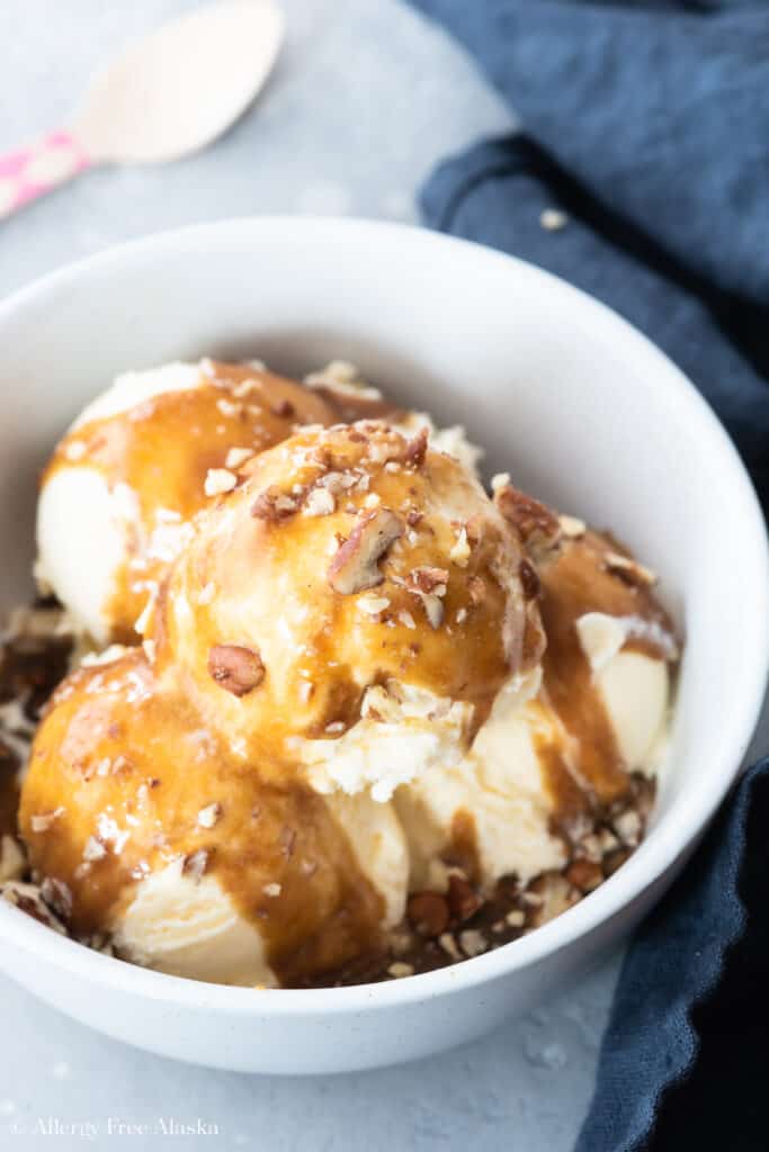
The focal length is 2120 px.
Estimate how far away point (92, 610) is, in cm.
34.7
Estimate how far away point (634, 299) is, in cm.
40.5
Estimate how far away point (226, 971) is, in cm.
31.8
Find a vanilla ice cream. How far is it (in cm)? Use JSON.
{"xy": [328, 684], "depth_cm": 29.3}
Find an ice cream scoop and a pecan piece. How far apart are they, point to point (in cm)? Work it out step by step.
Ice cream scoop: pixel (347, 609), depth ≈ 29.3 cm
Pecan piece: pixel (365, 552), depth ≈ 29.0 cm
Offset in the image plane ≈ 0.8 cm
Depth offset = 29.3 - 29.0 = 0.3 cm
Straight-line distance = sqrt(offset in the image plane^2 + depth offset^2) = sqrt(0.8^2 + 0.3^2) = 0.9 cm
